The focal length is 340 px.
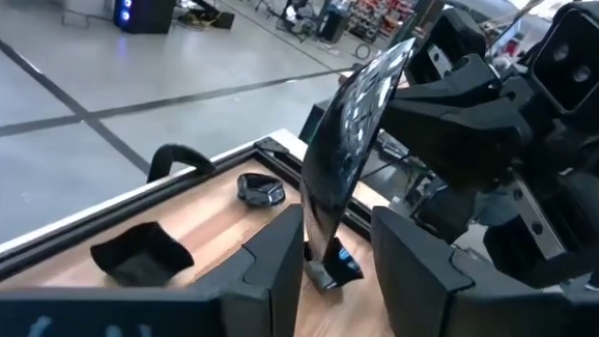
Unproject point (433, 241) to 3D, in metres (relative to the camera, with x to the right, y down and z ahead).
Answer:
(0.032, 0.017, 0.079)

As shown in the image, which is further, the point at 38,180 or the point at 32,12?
the point at 32,12

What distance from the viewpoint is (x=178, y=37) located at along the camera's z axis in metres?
3.677

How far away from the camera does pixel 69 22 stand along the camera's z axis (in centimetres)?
295.0

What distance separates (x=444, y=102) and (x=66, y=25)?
3604 mm

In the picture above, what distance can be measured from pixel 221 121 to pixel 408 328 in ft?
8.749

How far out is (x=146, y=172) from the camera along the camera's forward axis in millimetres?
1869

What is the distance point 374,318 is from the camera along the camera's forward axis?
50.1cm

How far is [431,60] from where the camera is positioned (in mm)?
246

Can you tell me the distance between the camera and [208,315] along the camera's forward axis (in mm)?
35

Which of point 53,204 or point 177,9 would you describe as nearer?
point 53,204

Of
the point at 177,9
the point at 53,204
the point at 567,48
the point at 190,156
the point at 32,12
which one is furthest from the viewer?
the point at 177,9

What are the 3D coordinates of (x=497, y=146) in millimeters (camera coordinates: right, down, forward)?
(107, -12, 176)

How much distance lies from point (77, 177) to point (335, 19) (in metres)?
4.883

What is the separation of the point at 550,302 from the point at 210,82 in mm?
3306

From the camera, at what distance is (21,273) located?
0.364 meters

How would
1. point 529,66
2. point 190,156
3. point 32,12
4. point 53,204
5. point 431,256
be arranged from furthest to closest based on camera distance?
point 32,12
point 53,204
point 190,156
point 529,66
point 431,256

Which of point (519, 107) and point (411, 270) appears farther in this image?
point (519, 107)

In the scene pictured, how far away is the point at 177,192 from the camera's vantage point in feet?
1.790

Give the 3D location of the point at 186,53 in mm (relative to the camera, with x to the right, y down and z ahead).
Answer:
(-1144, -1165, 3421)

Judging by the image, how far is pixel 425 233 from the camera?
84mm

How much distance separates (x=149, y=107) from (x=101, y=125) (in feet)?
1.391

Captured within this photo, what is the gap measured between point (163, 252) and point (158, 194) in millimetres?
115
